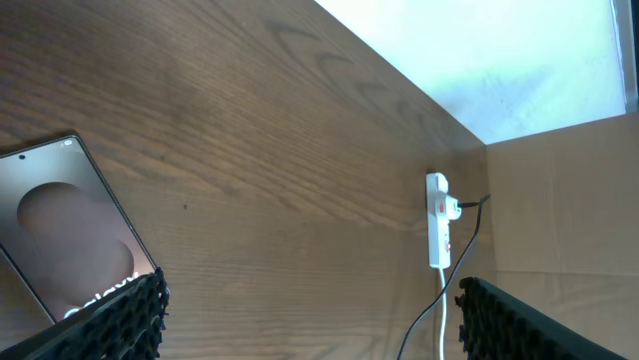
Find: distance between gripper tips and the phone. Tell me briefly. 25.4 centimetres away.
